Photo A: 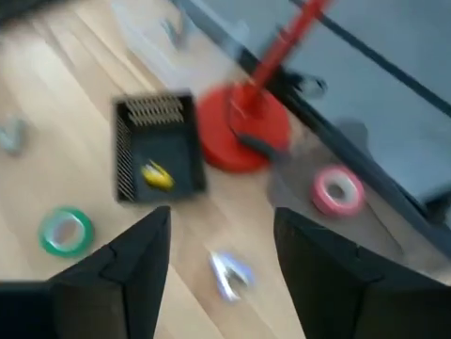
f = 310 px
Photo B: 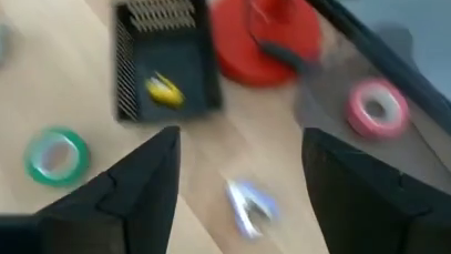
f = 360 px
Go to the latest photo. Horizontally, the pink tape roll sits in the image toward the right.
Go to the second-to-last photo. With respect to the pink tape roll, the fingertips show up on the left side of the frame.
